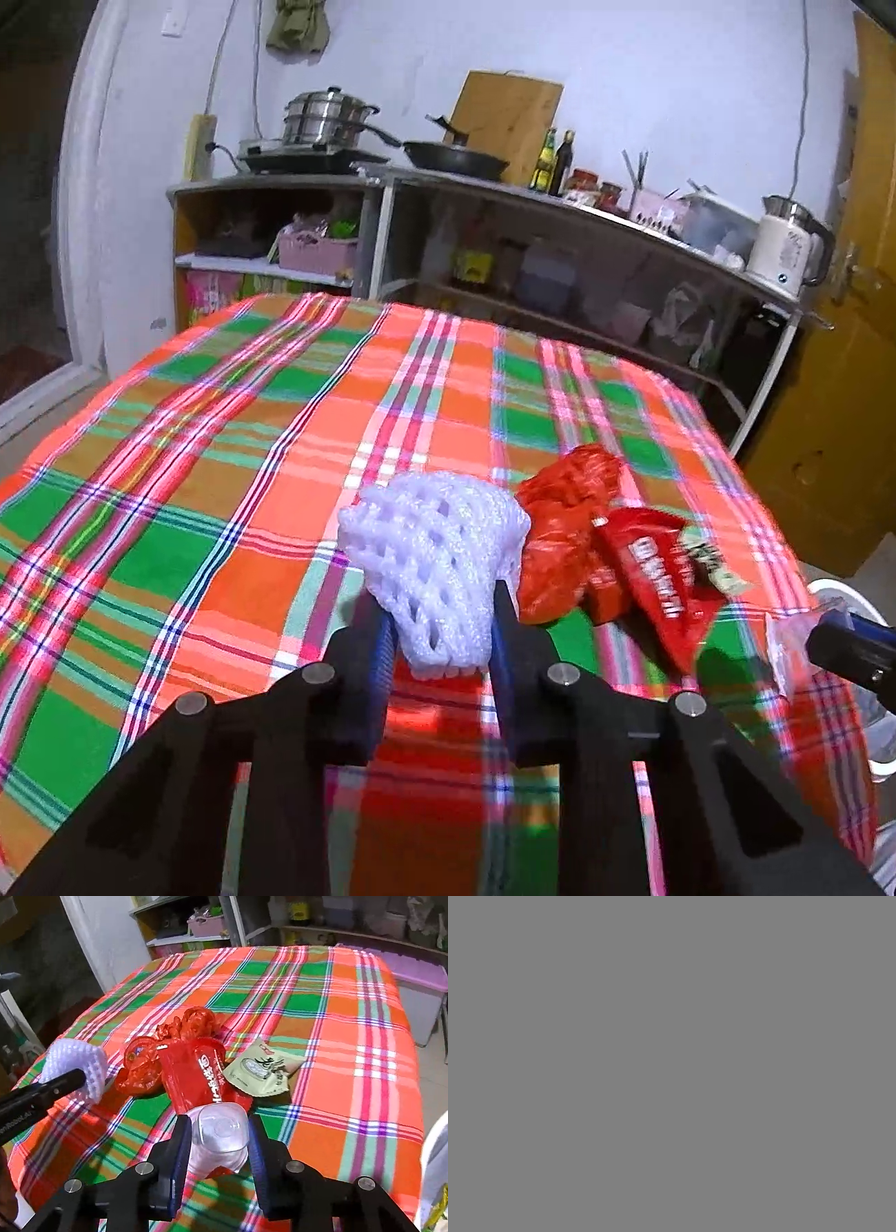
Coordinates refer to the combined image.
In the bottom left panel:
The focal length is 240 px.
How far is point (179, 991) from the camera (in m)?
0.407
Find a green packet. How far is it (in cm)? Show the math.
Pixel: (259, 1073)
Edge pixels: (237, 1056), (288, 1082)
Span in pixels = √((288 - 237)² + (1082 - 1056)²) = 57 px
Physical span ≈ 5.1 cm
Distance from the camera = focal length × physical span / span in pixels = 240 × 5.1 / 57 = 21.5 cm
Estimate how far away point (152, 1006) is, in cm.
38.7
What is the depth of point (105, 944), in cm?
121.9
